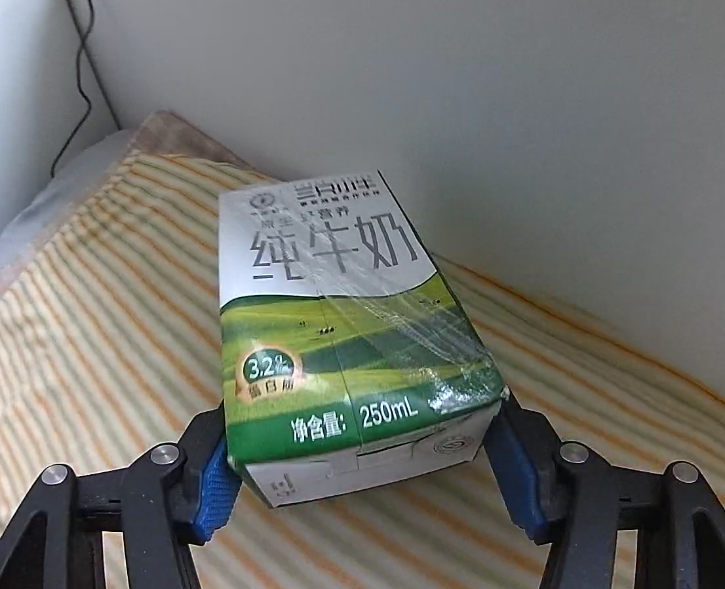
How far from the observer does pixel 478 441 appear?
0.10 meters

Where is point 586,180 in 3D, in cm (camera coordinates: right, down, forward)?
(6.8, -3.4, 10.5)

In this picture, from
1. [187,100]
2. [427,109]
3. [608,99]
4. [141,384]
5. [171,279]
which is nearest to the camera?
[608,99]

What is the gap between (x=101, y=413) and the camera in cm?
14.0

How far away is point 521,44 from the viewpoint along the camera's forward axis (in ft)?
0.29

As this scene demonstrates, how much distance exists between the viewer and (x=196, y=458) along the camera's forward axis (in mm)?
76

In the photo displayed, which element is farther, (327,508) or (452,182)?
(452,182)

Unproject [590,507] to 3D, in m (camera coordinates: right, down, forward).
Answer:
(0.041, 0.039, 0.057)

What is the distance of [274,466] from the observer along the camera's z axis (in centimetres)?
7.8

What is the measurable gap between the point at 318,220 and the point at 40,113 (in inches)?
14.90

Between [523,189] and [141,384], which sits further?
[141,384]

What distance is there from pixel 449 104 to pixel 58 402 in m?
0.21

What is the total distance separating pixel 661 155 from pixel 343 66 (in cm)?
11.3

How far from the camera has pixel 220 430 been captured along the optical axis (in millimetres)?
86

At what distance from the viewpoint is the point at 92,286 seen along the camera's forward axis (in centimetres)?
18.4

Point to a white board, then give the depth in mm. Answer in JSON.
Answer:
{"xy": [509, 63], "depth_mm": 95}

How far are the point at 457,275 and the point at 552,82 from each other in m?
0.09

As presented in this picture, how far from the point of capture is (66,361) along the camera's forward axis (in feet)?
0.52
